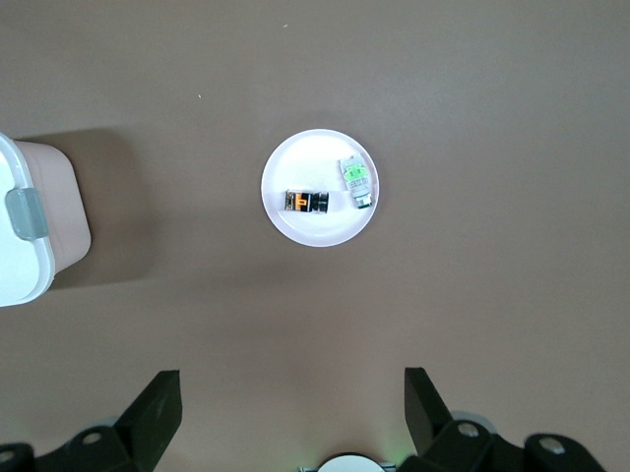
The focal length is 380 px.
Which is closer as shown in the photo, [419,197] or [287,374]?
[419,197]

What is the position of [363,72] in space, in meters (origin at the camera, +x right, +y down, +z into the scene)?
(0.070, -0.249, 0.571)

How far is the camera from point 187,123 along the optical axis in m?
0.596

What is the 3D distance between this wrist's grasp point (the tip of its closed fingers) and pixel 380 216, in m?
0.478

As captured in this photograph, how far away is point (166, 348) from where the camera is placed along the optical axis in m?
0.686

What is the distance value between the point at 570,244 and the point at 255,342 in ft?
1.826

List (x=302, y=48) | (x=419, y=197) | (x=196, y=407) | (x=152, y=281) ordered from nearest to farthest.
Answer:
(x=302, y=48) → (x=419, y=197) → (x=152, y=281) → (x=196, y=407)

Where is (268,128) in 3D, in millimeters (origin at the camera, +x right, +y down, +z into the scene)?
(-77, -171, 594)

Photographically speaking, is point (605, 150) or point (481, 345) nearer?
point (605, 150)

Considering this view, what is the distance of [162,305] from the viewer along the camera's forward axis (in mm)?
667

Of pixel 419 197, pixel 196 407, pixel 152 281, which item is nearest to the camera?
pixel 419 197

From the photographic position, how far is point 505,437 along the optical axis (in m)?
0.704

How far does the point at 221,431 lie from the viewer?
72.2 cm

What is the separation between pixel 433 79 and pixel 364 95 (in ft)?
0.346

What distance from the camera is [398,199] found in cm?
61.2

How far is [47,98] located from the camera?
594mm

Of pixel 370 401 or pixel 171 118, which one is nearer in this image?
pixel 171 118

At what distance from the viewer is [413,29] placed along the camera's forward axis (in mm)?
555

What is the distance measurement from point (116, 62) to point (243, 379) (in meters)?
0.568

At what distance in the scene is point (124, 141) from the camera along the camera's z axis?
1.984 feet

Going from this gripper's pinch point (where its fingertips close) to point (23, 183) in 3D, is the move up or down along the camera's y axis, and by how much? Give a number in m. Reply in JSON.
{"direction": "up", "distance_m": 0.128}

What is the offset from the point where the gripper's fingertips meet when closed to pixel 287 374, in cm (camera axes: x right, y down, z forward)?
(-4.3, 18.8, 52.6)

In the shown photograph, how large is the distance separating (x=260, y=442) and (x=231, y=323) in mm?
251

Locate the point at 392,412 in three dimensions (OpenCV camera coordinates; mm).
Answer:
(138, 324, 700)

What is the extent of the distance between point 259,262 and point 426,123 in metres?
0.348

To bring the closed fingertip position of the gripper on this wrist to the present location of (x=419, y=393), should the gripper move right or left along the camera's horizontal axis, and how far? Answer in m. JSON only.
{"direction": "right", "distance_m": 0.045}

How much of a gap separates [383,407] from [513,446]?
0.650 m
